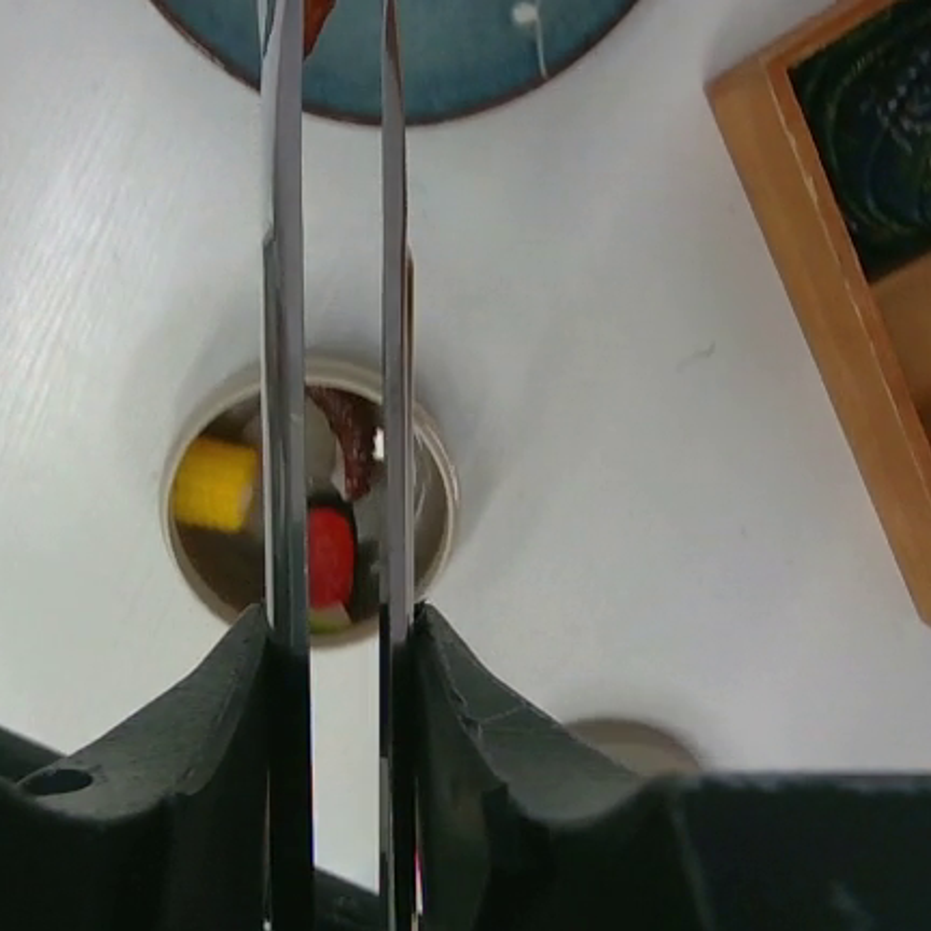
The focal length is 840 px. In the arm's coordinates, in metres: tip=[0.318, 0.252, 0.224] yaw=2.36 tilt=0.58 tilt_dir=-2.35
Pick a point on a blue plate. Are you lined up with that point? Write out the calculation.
Blue plate: at (475, 54)
Spot straight below the gripper: (345, 414)
Error right in the picture ≈ 0.046 m
Error up in the picture ≈ 0.129 m
Picture right, in the arm's axes = (cos(yaw), sin(yaw)) = (cos(2.36), sin(2.36)) = (-0.710, 0.704)
Picture up, in the arm's axes = (-sin(yaw), cos(yaw)) = (-0.704, -0.710)
Move = error right · picture right + error up · picture up = 0.046 · (-0.710, 0.704) + 0.129 · (-0.704, -0.710) = (-0.123, -0.059) m
New position = tip + move = (0.318, 0.252) + (-0.123, -0.059) = (0.195, 0.193) m
Length of the move = √((-0.123)² + (-0.059)²) = 0.136 m
Lined up (within 0.02 m)? 0.136 ≥ 0.02, so no
